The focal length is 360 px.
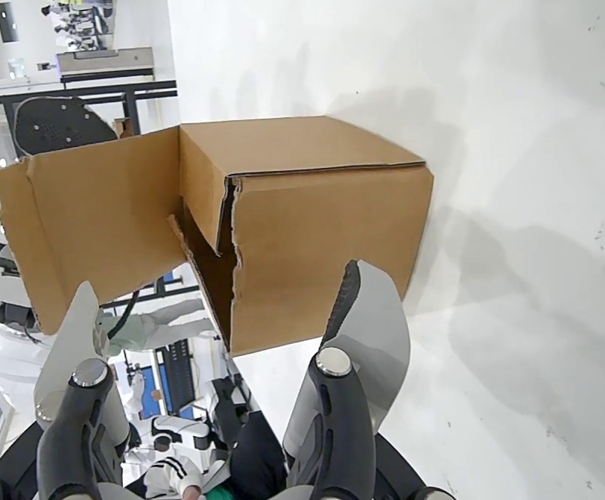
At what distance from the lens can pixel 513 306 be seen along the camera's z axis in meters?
0.133

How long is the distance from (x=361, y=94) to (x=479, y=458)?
0.169 metres

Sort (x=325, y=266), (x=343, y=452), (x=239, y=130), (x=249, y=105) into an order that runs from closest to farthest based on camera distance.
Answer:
(x=343, y=452), (x=325, y=266), (x=239, y=130), (x=249, y=105)

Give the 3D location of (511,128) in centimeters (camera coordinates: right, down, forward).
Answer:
(6.4, -3.8, 12.7)

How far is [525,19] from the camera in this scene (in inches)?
4.62

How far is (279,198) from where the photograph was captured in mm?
123

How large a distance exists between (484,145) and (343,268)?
6.3 centimetres

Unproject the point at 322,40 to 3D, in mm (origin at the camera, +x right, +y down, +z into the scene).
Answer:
(9, -113, 206)

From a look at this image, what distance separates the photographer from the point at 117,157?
0.500 feet

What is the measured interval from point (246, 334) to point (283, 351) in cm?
23.5

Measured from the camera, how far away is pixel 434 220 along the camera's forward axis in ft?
0.520

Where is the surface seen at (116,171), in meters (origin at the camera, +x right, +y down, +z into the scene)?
(-0.085, -0.036, 0.154)

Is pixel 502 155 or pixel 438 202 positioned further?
pixel 438 202

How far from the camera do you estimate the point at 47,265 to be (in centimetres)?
14.1

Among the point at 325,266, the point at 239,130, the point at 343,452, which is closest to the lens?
the point at 343,452

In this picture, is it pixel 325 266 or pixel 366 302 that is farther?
pixel 325 266

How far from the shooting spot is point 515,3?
0.390 ft

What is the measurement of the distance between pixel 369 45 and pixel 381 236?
0.093 meters

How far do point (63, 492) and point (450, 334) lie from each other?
14.6cm

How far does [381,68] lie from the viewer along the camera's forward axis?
0.174 m

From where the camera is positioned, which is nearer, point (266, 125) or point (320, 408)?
point (320, 408)

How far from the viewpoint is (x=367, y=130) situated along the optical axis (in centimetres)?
18.2

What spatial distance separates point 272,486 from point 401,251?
42.86 inches
